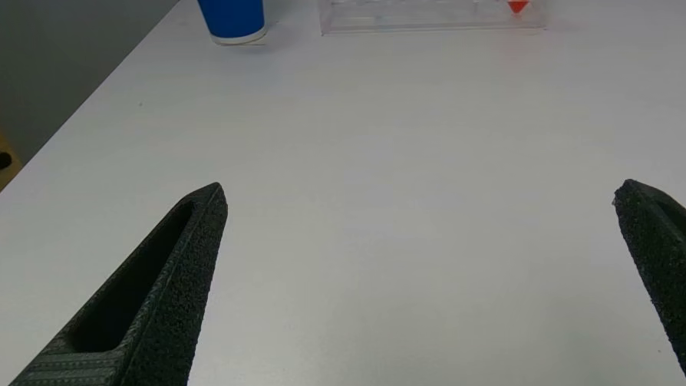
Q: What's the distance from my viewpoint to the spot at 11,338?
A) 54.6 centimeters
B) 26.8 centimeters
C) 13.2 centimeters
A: B)
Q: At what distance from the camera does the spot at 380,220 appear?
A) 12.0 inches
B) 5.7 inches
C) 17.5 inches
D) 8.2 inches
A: A)
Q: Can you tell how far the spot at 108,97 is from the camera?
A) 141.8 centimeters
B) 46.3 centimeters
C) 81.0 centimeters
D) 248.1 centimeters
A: B)
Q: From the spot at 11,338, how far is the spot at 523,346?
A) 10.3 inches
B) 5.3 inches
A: A)
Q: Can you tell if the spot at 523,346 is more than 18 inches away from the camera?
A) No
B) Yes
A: A)
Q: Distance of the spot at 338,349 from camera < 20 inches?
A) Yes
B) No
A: A)
